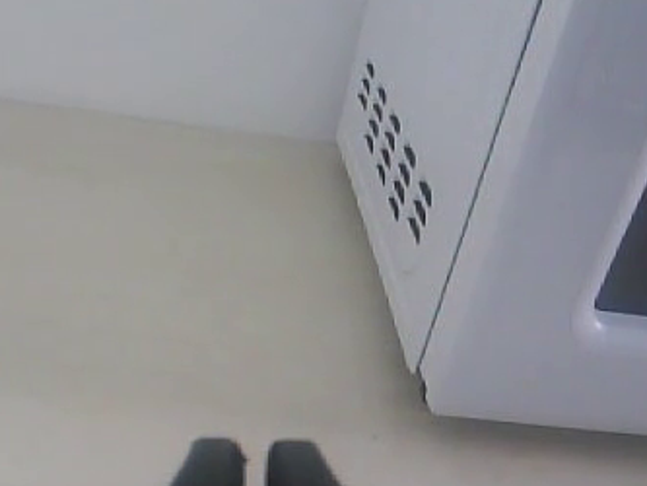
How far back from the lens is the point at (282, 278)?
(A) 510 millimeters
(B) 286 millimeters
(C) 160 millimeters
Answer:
A
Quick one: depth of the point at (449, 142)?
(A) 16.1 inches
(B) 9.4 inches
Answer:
A
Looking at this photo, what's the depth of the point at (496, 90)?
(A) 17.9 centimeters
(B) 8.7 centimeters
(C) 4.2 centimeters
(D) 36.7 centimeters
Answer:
D
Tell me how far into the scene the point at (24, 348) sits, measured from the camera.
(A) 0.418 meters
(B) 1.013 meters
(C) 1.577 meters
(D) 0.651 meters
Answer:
A
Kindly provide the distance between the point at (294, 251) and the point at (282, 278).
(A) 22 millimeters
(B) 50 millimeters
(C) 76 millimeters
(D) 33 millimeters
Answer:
D
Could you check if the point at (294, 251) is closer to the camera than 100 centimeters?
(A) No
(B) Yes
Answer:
B
